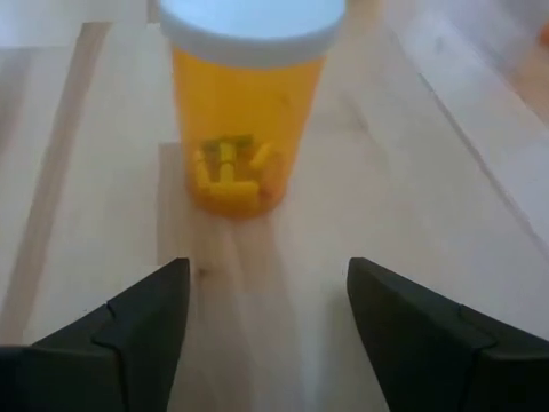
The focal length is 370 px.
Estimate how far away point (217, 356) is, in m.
0.10
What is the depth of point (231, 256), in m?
0.12
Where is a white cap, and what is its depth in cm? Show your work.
Pixel: (245, 33)
Opposite edges: (165, 33), (335, 33)
Size in the image = 335 - 165 = 170 px
Real size: about 3.7 cm
Distance = focal length * real size / size in the image = 370 * 3.7 / 170 = 8.1 cm
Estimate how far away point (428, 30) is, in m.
0.22
